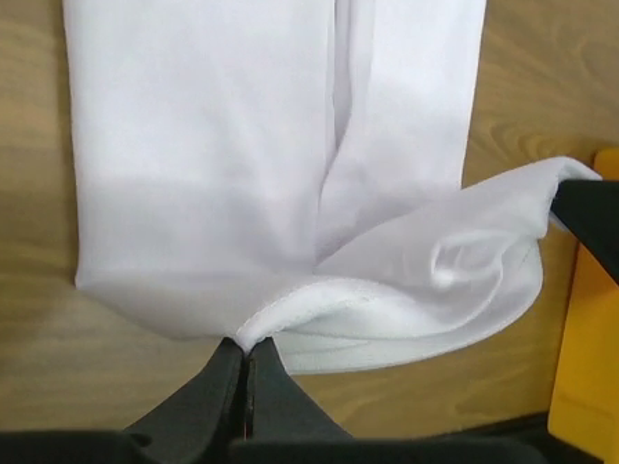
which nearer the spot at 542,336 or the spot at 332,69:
The spot at 332,69.
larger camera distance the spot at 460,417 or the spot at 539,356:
The spot at 539,356.
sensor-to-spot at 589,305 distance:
403mm.
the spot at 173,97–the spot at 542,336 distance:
328mm.
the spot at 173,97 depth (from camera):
192mm.
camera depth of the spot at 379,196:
266mm.
